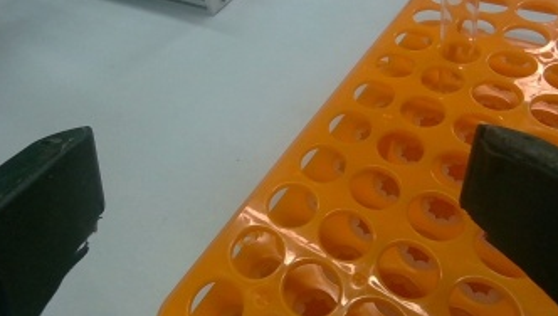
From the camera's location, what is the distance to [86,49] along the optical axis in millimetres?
312

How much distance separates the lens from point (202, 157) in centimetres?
22.2

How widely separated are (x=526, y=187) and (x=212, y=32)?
0.275 m

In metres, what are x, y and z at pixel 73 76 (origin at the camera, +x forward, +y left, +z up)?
(0.290, 0.172, 0.068)

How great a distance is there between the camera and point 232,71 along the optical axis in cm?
26.8

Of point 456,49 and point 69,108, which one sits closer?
point 456,49

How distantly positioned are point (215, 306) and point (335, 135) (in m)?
0.083

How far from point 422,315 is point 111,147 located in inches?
8.09

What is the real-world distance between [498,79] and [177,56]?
223 millimetres

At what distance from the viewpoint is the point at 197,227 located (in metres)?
0.194

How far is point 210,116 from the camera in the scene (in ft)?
0.794

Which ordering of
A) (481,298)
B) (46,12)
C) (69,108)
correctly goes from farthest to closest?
(46,12)
(69,108)
(481,298)

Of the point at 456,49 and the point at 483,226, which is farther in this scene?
the point at 456,49

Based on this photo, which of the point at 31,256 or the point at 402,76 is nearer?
the point at 31,256

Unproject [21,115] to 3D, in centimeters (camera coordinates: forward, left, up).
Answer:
(27.0, 20.2, 3.3)

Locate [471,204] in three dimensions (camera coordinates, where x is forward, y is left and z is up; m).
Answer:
(0.086, -0.043, -0.010)

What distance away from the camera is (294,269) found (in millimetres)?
127

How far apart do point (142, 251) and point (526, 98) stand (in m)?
0.192

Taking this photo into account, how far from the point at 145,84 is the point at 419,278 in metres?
0.231

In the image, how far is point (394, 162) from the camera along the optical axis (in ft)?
0.507

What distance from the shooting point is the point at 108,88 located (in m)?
0.275

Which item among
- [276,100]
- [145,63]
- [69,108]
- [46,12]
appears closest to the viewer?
[276,100]

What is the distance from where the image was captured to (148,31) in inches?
12.50
